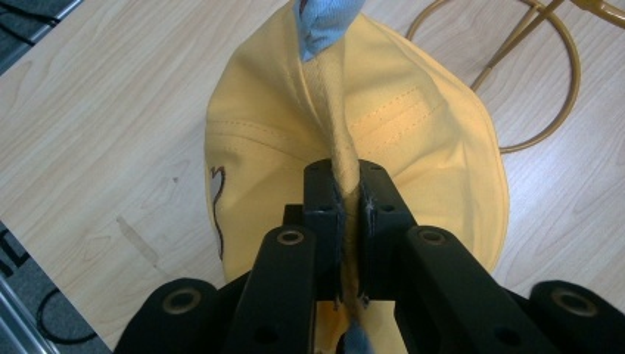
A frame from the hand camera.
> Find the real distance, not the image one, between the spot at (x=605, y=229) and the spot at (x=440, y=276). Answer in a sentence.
The actual distance between the spot at (x=605, y=229) and the spot at (x=440, y=276) is close to 31.4 cm.
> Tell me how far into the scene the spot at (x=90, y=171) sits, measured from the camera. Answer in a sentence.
The distance from the camera to the spot at (x=90, y=171) is 30.0 cm.
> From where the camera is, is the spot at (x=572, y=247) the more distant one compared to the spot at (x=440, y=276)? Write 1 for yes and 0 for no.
1
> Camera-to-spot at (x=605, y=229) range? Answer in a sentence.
The spot at (x=605, y=229) sits 27.5 cm from the camera.
